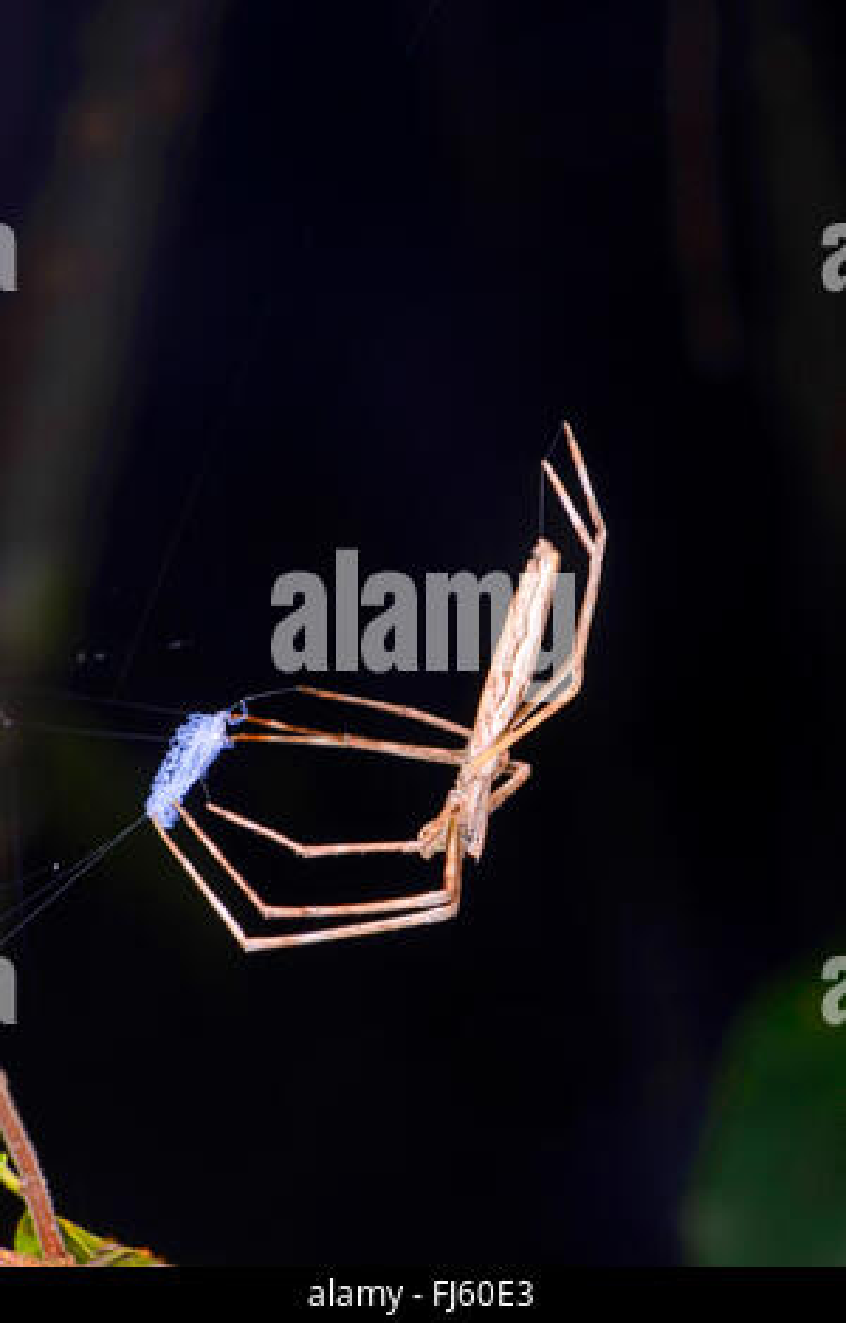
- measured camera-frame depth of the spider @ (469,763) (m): 0.10
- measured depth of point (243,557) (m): 0.10
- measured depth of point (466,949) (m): 0.11
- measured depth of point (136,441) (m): 0.10
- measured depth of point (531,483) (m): 0.11
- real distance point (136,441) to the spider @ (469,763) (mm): 28
